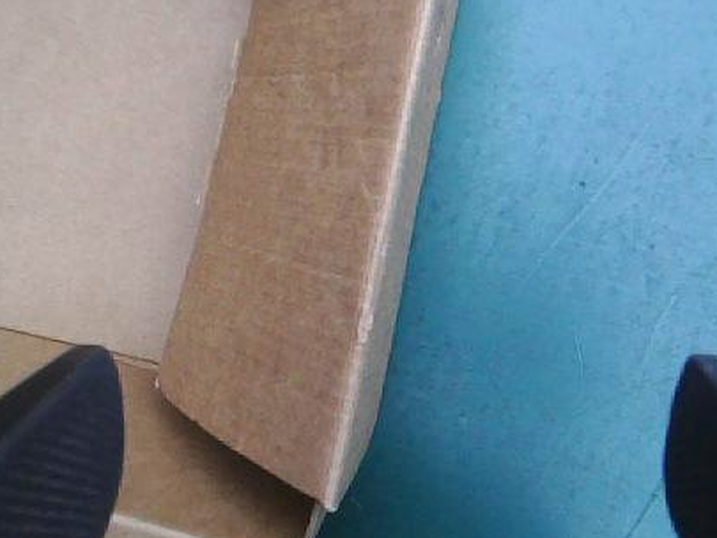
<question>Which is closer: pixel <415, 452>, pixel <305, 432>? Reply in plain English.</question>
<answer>Depth-wise, of pixel <415, 452> and pixel <305, 432>, the nearer is pixel <305, 432>.</answer>
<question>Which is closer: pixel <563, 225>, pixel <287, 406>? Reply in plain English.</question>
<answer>Depth-wise, of pixel <563, 225> and pixel <287, 406>, the nearer is pixel <287, 406>.</answer>
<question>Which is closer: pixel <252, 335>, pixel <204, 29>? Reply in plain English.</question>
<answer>Depth-wise, of pixel <252, 335> and pixel <204, 29>, the nearer is pixel <252, 335>.</answer>
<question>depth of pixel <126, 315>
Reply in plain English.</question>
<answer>The estimated depth of pixel <126, 315> from the camera is 32.3cm.</answer>
